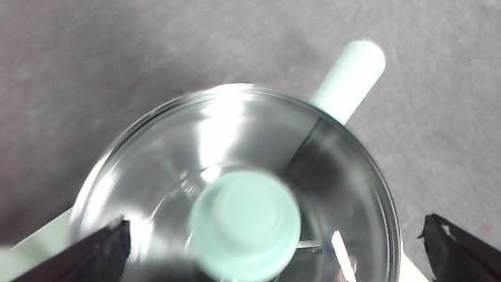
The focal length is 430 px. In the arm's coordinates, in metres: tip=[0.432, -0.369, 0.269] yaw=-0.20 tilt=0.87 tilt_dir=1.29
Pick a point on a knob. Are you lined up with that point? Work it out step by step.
Knob: pixel (244, 226)
Going straight down, the gripper lands at: (264, 274)
Gap right in the picture ~ -0.009 m
Gap up in the picture ~ 0.014 m
Picture right, in the arm's axes = (cos(yaw), sin(yaw)) = (cos(-0.20), sin(-0.20)) = (0.980, -0.199)
Picture up, in the arm's axes = (-sin(yaw), cos(yaw)) = (0.199, 0.980)
Move = gap right * picture right + gap up * picture up = -0.009 * (0.980, -0.199) + 0.014 * (0.199, 0.980) = (-0.006, 0.016) m
New position = tip + move = (0.432, -0.369) + (-0.006, 0.016) = (0.426, -0.353) m
Distance to move = sqrt((-0.006)**2 + 0.016**2) = 0.017 m
Lined up (within 0.02 m)? 0.017 < 0.02, so yes
